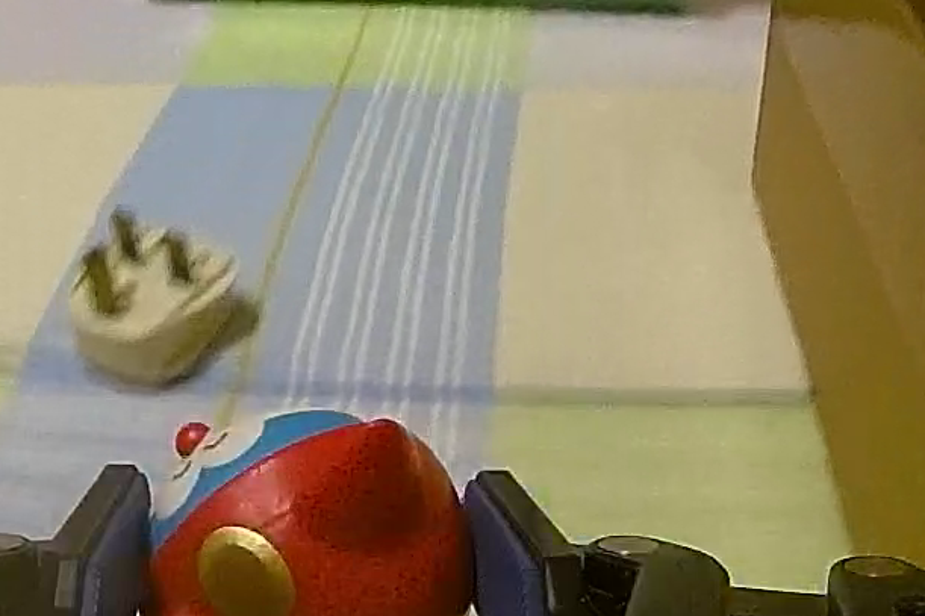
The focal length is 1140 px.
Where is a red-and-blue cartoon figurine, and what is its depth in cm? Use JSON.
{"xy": [311, 584], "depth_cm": 11.4}
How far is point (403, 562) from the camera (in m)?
0.117
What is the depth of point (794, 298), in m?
0.330
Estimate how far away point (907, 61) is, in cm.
21.7
